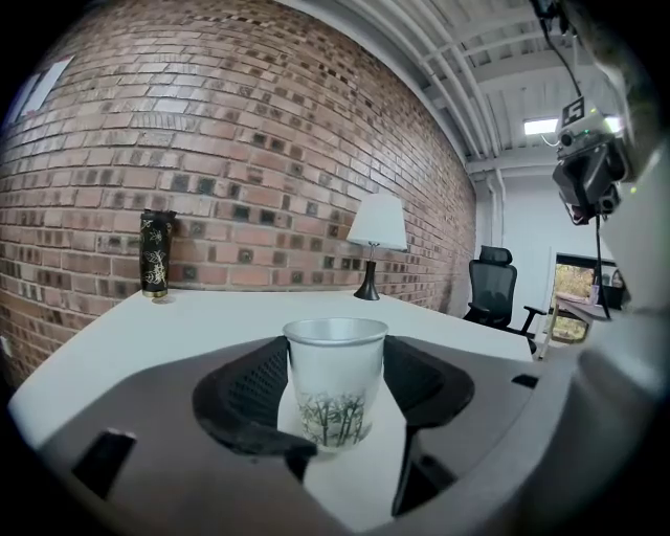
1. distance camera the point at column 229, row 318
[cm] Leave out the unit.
26.0
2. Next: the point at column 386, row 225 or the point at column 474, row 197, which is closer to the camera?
point at column 386, row 225
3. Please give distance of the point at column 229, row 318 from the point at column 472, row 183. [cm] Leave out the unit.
339.8
